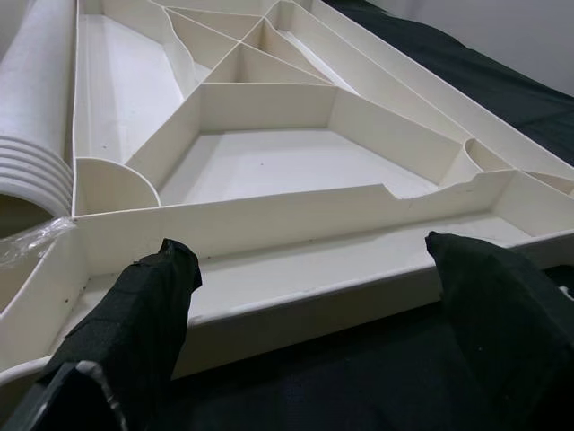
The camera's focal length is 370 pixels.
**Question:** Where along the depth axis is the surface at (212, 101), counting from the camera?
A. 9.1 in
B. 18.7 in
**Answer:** A

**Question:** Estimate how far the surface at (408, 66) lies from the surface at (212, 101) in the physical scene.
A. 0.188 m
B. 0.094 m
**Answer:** A

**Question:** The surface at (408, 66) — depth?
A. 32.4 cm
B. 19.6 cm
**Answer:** A

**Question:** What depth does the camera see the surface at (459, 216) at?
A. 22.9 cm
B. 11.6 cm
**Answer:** A

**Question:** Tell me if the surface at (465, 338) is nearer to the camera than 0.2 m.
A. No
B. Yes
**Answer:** B

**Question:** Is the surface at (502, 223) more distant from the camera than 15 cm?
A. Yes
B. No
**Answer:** A

